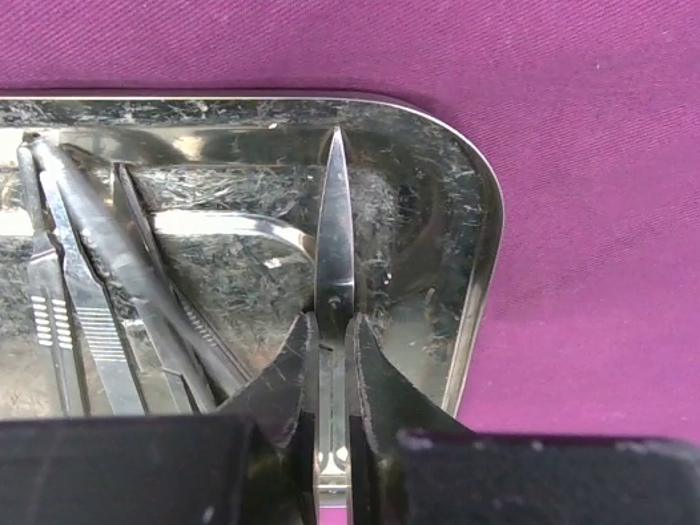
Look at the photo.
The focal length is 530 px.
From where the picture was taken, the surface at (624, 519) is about 1.2 inches away.
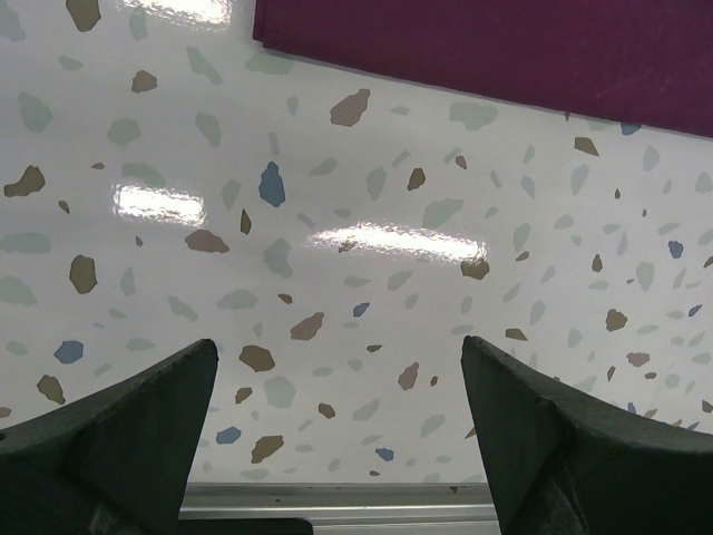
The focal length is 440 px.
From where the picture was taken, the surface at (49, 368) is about 9.0 inches away.
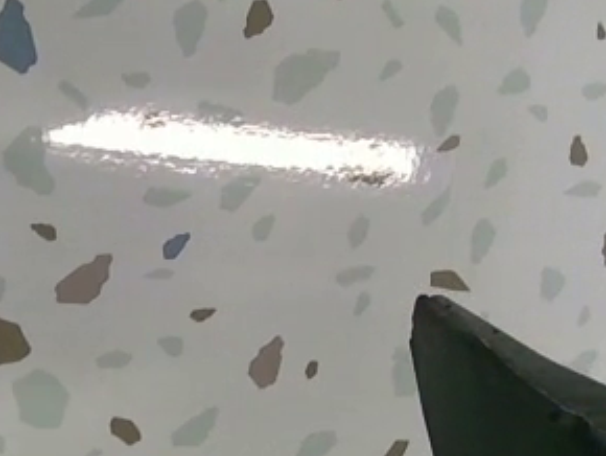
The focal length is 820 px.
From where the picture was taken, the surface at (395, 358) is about 12.5 inches away.
